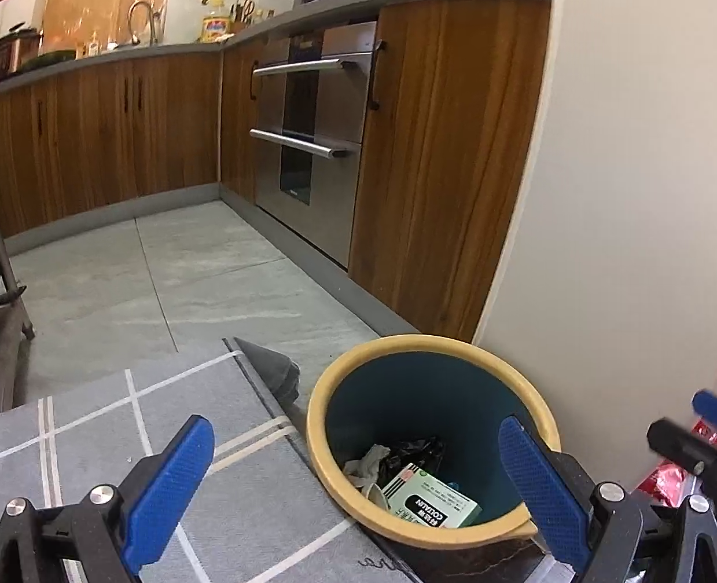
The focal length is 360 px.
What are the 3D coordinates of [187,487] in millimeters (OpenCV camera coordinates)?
(-47, 53, 78)

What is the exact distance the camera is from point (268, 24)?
0.86 m

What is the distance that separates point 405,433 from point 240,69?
1377mm

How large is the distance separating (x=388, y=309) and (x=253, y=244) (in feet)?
2.19

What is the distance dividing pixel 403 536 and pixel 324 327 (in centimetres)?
66.3

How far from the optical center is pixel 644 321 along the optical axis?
10.66 inches

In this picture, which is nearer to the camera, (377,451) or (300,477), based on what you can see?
(300,477)

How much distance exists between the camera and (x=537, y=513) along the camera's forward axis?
0.232 ft

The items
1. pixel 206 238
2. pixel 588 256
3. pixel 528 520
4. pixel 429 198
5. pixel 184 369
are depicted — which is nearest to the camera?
pixel 528 520

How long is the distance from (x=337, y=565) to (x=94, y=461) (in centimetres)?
25.4

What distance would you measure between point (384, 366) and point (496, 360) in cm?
13.7

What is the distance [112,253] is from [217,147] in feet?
2.35

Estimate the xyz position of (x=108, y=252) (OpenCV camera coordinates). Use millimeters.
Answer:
(-943, -169, 1104)

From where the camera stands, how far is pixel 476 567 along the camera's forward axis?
387mm

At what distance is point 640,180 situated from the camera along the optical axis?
0.25 metres

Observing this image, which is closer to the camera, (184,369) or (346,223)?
(184,369)

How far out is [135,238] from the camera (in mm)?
1221

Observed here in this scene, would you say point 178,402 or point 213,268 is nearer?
point 178,402

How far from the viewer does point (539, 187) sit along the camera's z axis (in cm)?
34.1

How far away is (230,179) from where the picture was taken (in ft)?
4.78

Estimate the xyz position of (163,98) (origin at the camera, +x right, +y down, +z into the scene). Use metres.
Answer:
(-0.836, -0.862, 1.213)

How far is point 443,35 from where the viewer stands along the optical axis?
1.573ft

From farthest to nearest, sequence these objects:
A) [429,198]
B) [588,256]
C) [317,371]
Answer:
[317,371] → [429,198] → [588,256]
